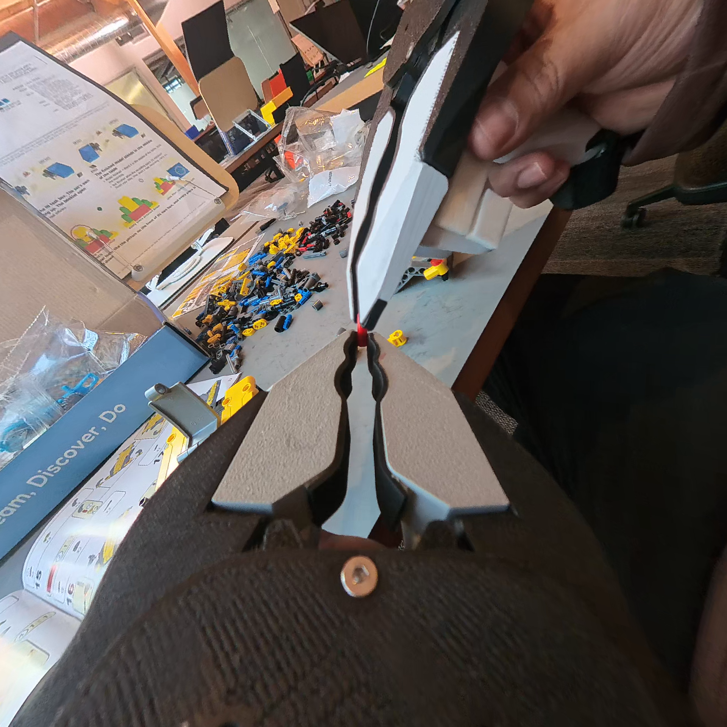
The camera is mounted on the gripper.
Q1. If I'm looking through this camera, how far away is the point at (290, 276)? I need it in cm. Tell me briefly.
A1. The point at (290, 276) appears at a camera distance of 35.1 cm.

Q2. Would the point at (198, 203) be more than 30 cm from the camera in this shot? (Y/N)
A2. Y

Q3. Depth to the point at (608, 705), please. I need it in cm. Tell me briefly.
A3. In this image, the depth of the point at (608, 705) is roughly 3.8 cm.

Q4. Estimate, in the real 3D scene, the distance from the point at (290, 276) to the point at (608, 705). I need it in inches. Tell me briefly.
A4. The point at (290, 276) and the point at (608, 705) are 14.3 in apart.

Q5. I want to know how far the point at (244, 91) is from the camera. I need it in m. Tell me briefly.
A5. The point at (244, 91) sits 1.764 m from the camera.

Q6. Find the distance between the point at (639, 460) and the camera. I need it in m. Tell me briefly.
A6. The point at (639, 460) lies at roughly 0.184 m from the camera.

